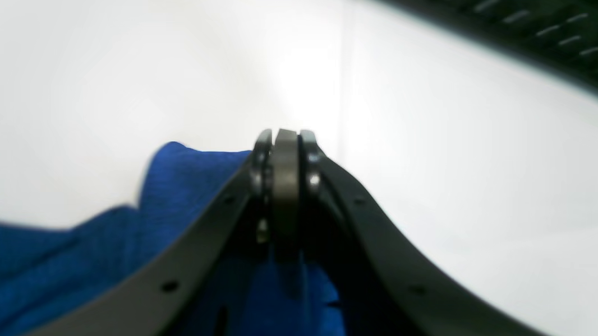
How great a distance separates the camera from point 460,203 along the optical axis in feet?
0.82

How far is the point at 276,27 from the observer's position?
25.1 centimetres

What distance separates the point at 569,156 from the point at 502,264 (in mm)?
108

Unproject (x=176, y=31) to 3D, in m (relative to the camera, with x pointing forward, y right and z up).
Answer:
(0.246, -0.098, 0.109)

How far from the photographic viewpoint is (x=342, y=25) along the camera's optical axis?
255 mm

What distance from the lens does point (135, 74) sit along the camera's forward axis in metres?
0.24

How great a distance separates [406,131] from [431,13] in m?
0.10

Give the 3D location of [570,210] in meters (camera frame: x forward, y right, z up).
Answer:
(0.256, 0.224, -0.036)

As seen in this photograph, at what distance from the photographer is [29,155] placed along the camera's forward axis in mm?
232

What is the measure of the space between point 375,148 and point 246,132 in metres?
0.10

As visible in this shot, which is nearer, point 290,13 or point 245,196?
point 245,196

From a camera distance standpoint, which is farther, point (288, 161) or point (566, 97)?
point (566, 97)

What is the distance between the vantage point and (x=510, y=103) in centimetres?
25.9

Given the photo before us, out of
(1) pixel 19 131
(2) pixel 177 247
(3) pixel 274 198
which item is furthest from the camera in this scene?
(1) pixel 19 131

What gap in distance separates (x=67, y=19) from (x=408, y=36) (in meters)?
0.28

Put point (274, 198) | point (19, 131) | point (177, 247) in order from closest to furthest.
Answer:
point (177, 247) → point (274, 198) → point (19, 131)

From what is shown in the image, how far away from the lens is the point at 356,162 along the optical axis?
0.25 m

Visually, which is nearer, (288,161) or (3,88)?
(288,161)

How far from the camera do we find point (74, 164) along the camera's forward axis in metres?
0.23

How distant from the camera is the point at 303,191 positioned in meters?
0.10

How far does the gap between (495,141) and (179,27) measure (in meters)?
0.27

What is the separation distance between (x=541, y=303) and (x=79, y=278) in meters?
0.36

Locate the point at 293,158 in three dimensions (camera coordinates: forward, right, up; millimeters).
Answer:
(97, -2, 3)
